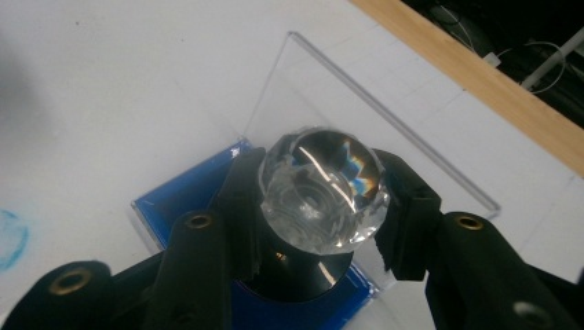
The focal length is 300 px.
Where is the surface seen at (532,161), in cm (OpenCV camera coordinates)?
(21.6, -0.4, 26.4)

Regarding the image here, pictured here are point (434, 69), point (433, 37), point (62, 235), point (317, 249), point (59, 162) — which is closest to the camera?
point (317, 249)

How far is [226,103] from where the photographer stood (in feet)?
0.824

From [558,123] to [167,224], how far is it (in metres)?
0.401

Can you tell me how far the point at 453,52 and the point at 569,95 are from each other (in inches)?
54.11

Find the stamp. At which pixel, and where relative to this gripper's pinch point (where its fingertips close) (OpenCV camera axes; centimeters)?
[321,189], offset (0.0, -0.1, -2.4)

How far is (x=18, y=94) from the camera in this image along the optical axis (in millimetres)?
228

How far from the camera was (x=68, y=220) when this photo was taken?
0.612ft

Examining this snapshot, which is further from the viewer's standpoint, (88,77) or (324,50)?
(324,50)

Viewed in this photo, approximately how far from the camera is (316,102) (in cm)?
17.1

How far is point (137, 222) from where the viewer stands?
7.56 inches

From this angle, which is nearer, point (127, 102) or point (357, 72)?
point (127, 102)

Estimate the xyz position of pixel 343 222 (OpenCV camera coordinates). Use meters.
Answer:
(0.015, 0.016, 0.086)

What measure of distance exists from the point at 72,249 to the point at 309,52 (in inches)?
7.14

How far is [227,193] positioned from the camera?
83mm

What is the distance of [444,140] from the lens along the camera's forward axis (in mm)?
262

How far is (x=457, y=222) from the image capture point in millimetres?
73
